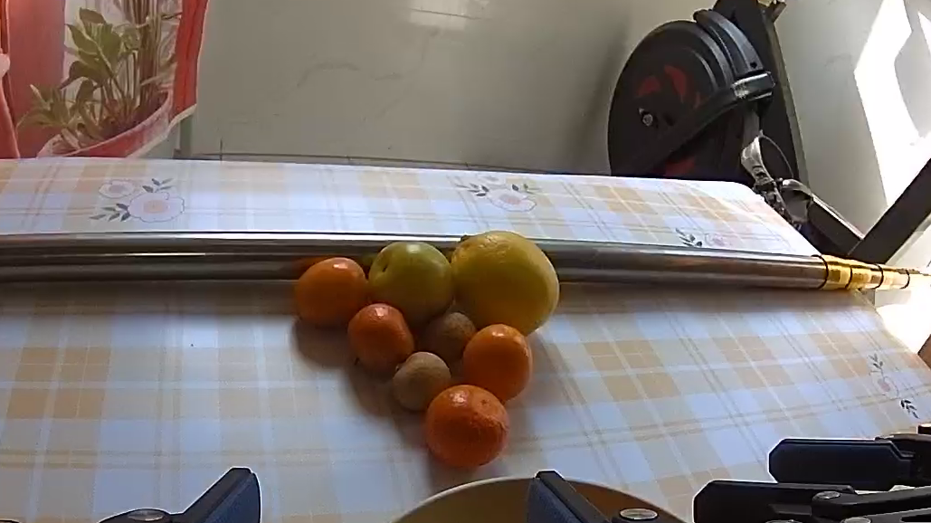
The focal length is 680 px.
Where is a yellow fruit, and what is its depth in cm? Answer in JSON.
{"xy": [505, 280], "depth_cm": 35.7}
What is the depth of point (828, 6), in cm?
110.3
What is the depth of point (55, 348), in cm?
31.8
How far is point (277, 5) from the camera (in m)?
1.28
